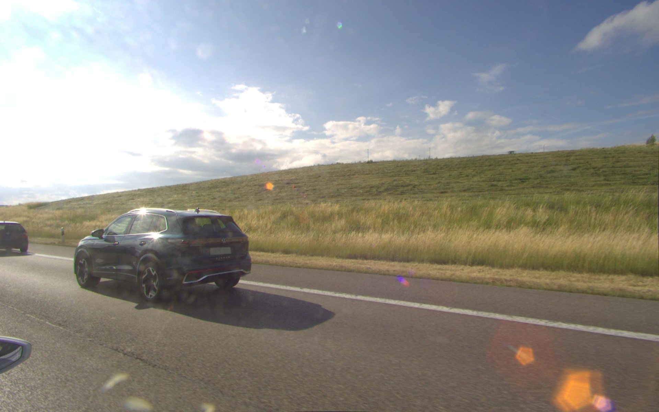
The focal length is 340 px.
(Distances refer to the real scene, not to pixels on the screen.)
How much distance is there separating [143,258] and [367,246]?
29.2ft

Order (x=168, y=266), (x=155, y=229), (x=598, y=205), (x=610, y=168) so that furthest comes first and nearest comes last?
(x=610, y=168), (x=598, y=205), (x=155, y=229), (x=168, y=266)

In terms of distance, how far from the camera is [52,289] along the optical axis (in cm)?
708

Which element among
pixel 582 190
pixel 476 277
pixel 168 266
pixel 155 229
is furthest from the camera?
pixel 582 190

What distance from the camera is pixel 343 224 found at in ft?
71.8

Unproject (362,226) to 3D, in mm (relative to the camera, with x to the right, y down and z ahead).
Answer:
(2174, 893, 22754)

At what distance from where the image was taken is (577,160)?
1876 inches

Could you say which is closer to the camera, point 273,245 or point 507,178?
point 273,245

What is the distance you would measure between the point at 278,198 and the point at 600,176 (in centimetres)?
3607

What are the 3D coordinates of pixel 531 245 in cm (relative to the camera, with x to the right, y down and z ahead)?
(620, 100, 1036)

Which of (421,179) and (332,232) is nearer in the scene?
(332,232)

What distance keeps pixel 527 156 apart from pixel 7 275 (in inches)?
2683

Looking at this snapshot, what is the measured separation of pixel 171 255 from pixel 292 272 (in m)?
4.38

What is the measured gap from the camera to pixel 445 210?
2514 centimetres

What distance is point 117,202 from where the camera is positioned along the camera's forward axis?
225 feet

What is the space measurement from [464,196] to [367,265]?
78.5 ft

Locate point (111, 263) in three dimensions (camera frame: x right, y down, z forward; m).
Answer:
(-4.26, 0.96, 6.55)

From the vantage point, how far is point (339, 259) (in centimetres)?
1338

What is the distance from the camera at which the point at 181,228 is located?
228 inches

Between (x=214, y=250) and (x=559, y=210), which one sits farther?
(x=559, y=210)

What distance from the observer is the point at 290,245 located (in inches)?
618

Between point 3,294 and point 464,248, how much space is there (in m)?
12.2

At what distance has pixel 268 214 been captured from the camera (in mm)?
32129
